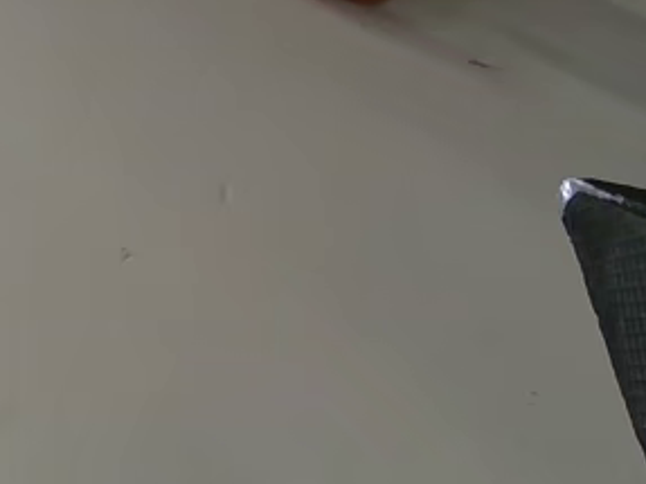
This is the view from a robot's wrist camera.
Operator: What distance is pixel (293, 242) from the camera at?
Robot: Looks like 22.0 centimetres.
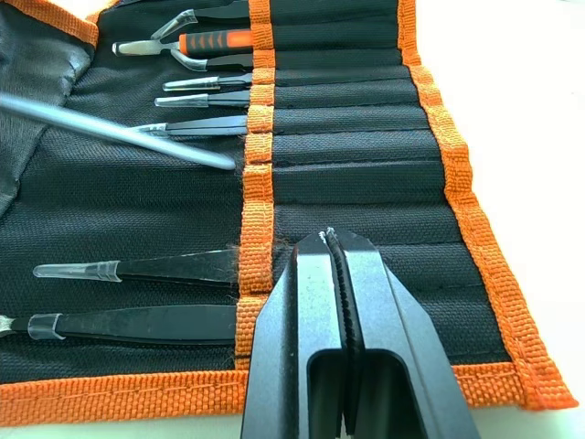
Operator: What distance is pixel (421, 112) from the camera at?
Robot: Looks like 14.4 centimetres.
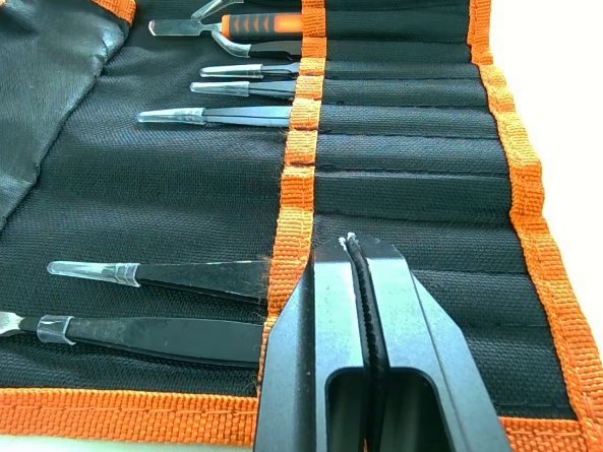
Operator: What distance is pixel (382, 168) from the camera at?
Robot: Looks like 12.4 centimetres.
